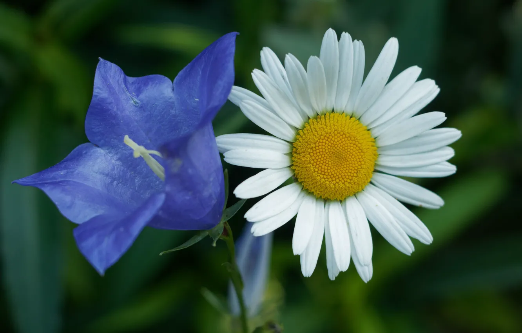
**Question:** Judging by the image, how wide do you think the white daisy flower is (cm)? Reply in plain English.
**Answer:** Maybe 4.7 cm.

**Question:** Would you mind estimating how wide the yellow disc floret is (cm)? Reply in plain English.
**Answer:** I'd say 1.6 cm.

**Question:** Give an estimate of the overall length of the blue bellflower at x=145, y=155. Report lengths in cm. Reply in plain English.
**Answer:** I'd put the blue bellflower at x=145, y=155 at 4.5 cm.

